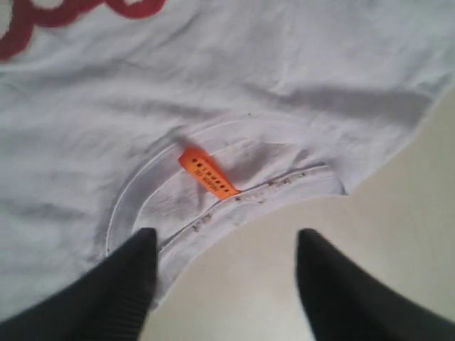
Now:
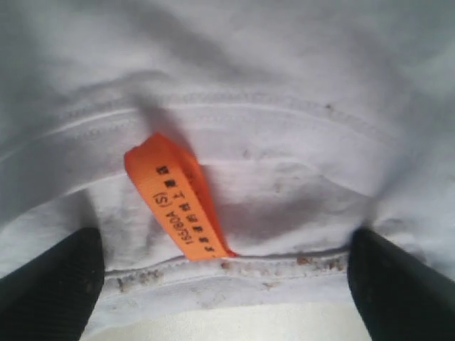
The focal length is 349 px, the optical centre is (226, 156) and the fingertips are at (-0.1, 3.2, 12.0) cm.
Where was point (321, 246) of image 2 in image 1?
[277, 173]
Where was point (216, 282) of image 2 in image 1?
[237, 209]
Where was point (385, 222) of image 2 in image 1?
[300, 152]
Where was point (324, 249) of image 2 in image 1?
[279, 174]
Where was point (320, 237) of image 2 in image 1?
[274, 169]
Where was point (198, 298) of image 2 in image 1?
[232, 221]
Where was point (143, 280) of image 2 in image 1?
[204, 221]
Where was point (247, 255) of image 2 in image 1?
[245, 189]
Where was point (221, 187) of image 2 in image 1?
[222, 164]
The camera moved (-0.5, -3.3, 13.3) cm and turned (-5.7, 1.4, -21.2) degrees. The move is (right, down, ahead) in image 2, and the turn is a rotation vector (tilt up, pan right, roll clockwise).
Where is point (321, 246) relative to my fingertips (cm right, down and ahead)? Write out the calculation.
Same point in image 1: (277, 173)
Lens distortion: small
Corrected for the turn = (277, 173) rotated by (5.7, -1.4, 21.2) degrees = (265, 155)
Shift in y = 155 − 246 = -91 px
Pixels from centre = 155 − 156 = -1 px
Depth = (focal length × move down − pixels from centre × move ahead) ÷ shift = (349 × (-3.3) − (-1) × 13.3) ÷ (-91) = (-1151.7 − (-13.3)) ÷ (-91) = -1138.4 ÷ (-91) = 12.5 cm
Right of the camera = (x − centre x) × depth ÷ focal length = (321 − 226) × 12.5 ÷ 349 = 3.4 cm
Down from the camera = (y − centre y) × depth ÷ focal length = (246 − 156) × 12.5 ÷ 349 = 3.2 cm
Offset = (right, down, depth) − fingertips = (3.4, 3.2, 12.5) − (-0.1, 3.2, 12.0) = (3.5, 0.0, 0.5) cm
Between the fingers? maybe
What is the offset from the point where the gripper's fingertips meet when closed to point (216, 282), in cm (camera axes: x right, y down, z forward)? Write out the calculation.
Same point in image 1: (237, 209)
Lens distortion: small
Corrected for the turn = (237, 209) rotated by (5.7, -1.4, 21.2) degrees = (215, 174)
Shift in y = 174 − 282 = -108 px
Pixels from centre = 174 − 156 = 18 px
Depth = (focal length × move down − pixels from centre × move ahead) ÷ shift = (349 × (-3.3) − 18 × 13.3) ÷ (-108) = (-1151.7 − 239.4) ÷ (-108) = -1391.1 ÷ (-108) = 12.9 cm
Right of the camera = (x − centre x) × depth ÷ focal length = (216 − 226) × 12.9 ÷ 349 = -0.4 cm
Down from the camera = (y − centre y) × depth ÷ focal length = (282 − 156) × 12.9 ÷ 349 = 4.7 cm
Offset = (right, down, depth) − fingertips = (-0.4, 4.7, 12.9) − (-0.1, 3.2, 12.0) = (-0.3, 1.5, 0.9) cm
Between the fingers? maybe
